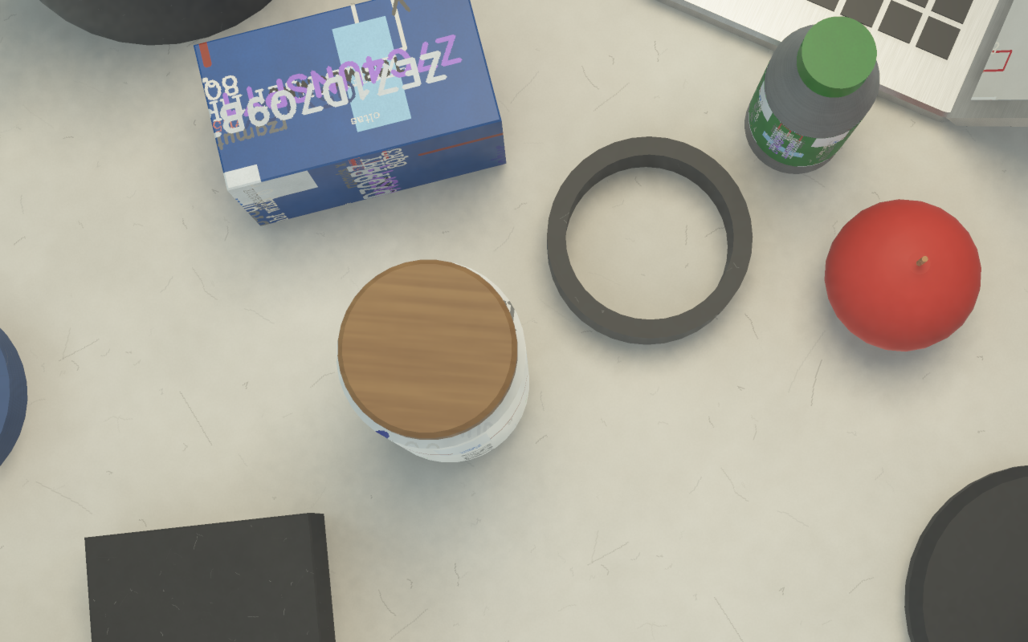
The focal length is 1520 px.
Find the distance between the jar near (434, 360) and the camera. In centimeters, please.
=> 56 cm
Tell me the distance between the spot at pixel (295, 519) and the jar near (434, 360). In centimeters, please.
=> 13 cm
i need the depth for the spot at pixel (790, 35)
In centimeters, please.
=> 64 cm
How far off is the bottle near (813, 95) from whoever took this picture? In centimeters, please.
=> 62 cm
How far does the box near (350, 105) lie from the point of view of this shot? In centimeters, please.
=> 65 cm
Depth of the spot at pixel (295, 519) from the viewer? In centimeters, please.
=> 66 cm
Quick one: depth of the spot at pixel (334, 334)? In centimeters, please.
=> 71 cm
What's the depth of the spot at pixel (849, 546) in this frame? In centimeters, please.
=> 69 cm
